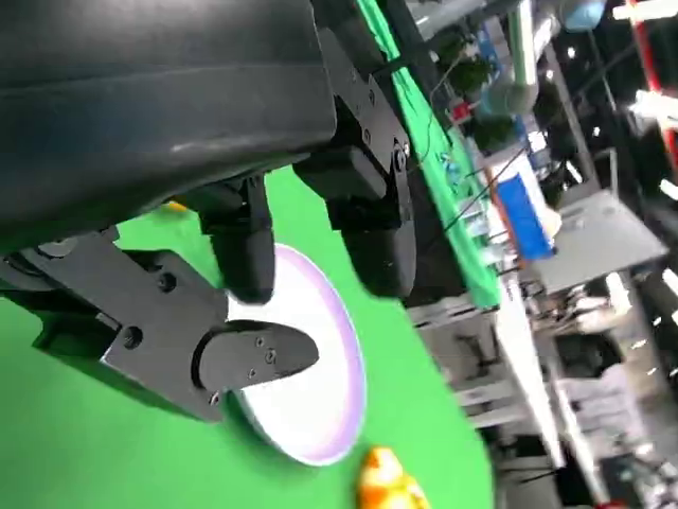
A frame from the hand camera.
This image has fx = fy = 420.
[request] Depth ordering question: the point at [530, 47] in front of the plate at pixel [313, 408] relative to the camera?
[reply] nope
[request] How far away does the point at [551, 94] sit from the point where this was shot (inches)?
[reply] The depth is 201.6 in.
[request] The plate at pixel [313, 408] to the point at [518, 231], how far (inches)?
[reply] I'd say 36.0 in.
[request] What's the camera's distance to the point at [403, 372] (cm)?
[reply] Its depth is about 59.9 cm.
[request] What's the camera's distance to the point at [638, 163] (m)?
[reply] Somewhere near 5.178 m.
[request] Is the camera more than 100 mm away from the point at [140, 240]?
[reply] yep
